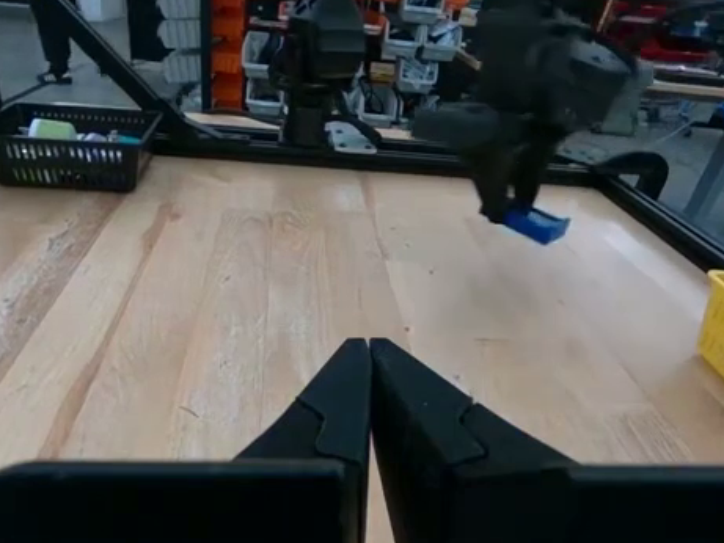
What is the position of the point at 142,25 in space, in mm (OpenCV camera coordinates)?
(-1385, -1547, 3062)

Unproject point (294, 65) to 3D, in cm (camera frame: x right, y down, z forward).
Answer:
(-7.3, -22.0, 53.4)

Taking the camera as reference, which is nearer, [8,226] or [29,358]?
[29,358]

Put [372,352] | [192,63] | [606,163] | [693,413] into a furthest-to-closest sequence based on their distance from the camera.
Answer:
[192,63], [606,163], [693,413], [372,352]

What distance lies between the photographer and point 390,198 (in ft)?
1.784

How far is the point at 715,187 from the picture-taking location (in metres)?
2.463

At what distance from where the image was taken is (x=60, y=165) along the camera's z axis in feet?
1.437

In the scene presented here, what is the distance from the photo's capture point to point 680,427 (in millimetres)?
308

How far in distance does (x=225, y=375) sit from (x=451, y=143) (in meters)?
0.213

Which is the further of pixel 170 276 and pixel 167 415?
pixel 170 276

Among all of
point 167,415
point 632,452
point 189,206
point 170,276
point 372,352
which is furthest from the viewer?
point 189,206

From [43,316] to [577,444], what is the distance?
1.069 feet

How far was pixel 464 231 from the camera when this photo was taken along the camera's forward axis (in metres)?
0.494

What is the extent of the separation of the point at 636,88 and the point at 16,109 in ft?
1.820

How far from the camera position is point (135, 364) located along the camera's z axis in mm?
285

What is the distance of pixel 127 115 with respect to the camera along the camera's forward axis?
20.05 inches

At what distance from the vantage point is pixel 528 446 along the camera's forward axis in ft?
0.208

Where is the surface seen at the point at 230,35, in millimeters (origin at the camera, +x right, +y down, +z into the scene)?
(-580, -1035, 2167)

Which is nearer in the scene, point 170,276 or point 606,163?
point 170,276

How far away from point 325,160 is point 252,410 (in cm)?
38.2

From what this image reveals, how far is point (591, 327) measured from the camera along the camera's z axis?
38.3 cm

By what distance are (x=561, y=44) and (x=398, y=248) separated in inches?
7.64

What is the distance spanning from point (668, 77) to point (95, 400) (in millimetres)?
2414
